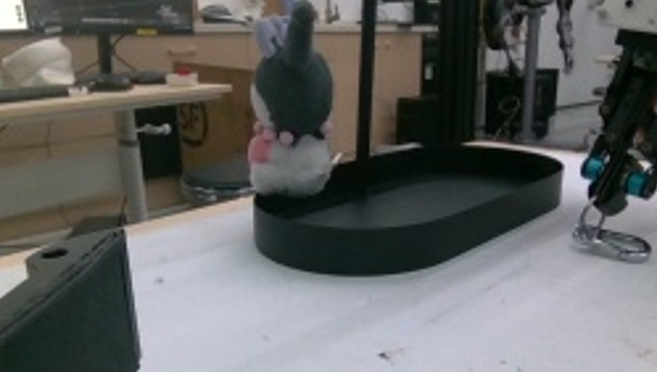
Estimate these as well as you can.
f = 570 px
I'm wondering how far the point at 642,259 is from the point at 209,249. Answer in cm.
~28 centimetres
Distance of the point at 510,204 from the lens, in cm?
~40 centimetres
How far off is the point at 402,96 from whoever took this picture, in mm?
~3451 millimetres
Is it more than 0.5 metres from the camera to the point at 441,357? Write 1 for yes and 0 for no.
0
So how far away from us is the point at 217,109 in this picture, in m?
~2.33 metres
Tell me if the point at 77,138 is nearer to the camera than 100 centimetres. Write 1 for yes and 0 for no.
0
